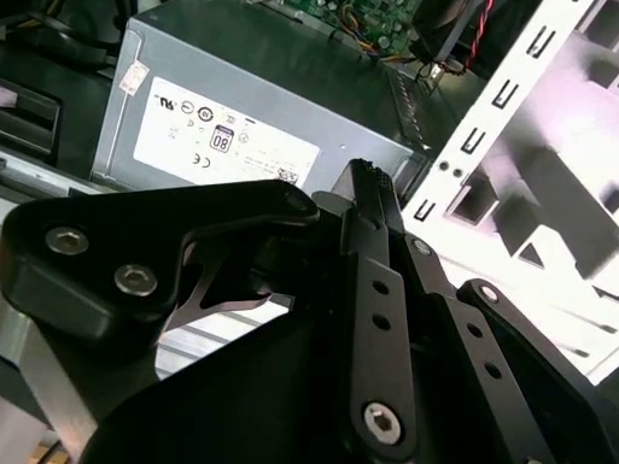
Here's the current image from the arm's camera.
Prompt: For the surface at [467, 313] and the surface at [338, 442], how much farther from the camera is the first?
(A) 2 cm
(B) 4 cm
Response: (B) 4 cm

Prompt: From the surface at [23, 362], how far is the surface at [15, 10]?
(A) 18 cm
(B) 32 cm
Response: (B) 32 cm

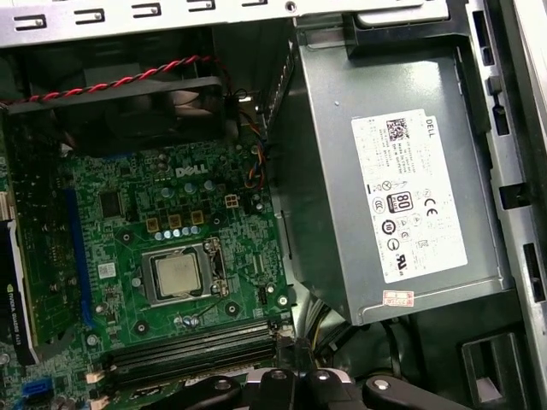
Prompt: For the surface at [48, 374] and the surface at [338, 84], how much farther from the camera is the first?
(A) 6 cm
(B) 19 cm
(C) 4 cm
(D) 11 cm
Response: (D) 11 cm

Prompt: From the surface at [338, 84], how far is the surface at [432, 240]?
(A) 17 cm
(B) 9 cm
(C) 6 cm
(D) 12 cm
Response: (B) 9 cm

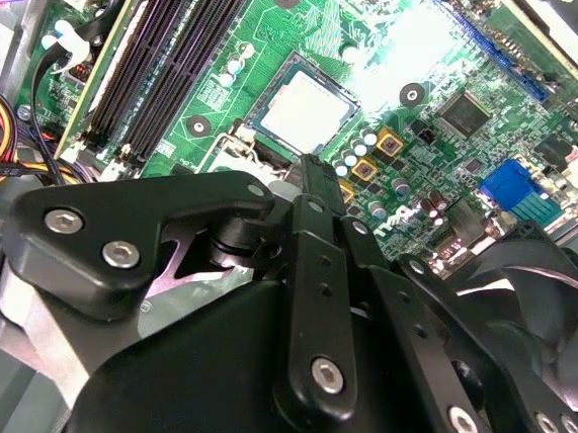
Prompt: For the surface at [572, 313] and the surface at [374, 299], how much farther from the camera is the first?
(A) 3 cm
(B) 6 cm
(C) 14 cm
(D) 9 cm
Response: (B) 6 cm

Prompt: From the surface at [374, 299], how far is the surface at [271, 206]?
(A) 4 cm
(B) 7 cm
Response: (A) 4 cm

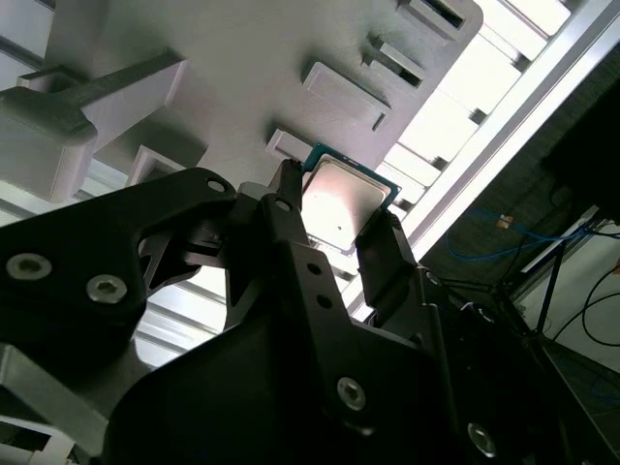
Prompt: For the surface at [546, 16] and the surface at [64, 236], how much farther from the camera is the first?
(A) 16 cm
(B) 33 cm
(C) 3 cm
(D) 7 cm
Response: (A) 16 cm

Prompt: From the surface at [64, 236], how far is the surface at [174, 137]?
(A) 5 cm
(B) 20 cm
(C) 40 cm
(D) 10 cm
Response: (B) 20 cm

